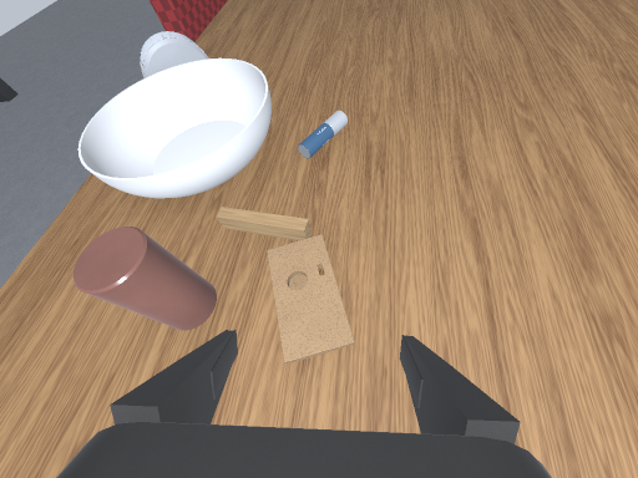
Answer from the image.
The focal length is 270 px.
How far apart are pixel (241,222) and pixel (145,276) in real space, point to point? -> 99 mm
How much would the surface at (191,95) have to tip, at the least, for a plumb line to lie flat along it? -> 32 degrees
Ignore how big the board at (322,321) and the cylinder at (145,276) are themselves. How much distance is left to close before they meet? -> 48 mm
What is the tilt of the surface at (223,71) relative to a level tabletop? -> 80 degrees
